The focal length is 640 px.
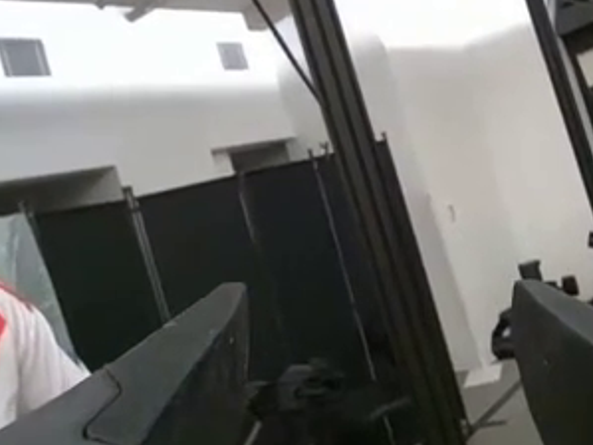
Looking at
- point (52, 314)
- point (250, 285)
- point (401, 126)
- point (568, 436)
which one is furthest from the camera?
point (401, 126)

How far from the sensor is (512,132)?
4.628 m

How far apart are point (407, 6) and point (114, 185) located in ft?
8.122

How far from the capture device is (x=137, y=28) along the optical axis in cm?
448.0

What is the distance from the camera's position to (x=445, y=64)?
4786mm

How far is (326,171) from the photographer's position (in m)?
3.523

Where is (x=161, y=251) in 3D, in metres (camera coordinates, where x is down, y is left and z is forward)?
(0.123, 0.582, 2.843)

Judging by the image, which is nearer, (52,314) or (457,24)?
(52,314)

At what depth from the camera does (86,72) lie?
416.2 cm

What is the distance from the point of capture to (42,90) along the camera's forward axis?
3.949 meters

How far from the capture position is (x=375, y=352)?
129.79 inches

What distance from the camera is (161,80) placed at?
4.491 metres

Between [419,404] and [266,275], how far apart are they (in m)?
2.496

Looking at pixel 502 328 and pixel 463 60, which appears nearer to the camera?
pixel 502 328

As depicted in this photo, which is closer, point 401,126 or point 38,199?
point 38,199

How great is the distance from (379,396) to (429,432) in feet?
8.355

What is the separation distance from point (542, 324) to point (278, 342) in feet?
9.852

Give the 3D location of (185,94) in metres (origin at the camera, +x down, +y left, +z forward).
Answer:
(-0.905, 0.777, 4.573)

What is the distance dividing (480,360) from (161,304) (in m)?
2.716

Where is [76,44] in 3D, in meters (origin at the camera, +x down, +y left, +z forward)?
(-1.139, 1.404, 4.166)

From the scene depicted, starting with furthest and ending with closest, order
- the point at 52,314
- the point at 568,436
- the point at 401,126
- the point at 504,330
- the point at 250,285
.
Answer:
the point at 401,126 → the point at 250,285 → the point at 52,314 → the point at 504,330 → the point at 568,436

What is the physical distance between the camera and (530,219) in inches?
181.24

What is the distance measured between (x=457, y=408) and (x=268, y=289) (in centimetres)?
248.4
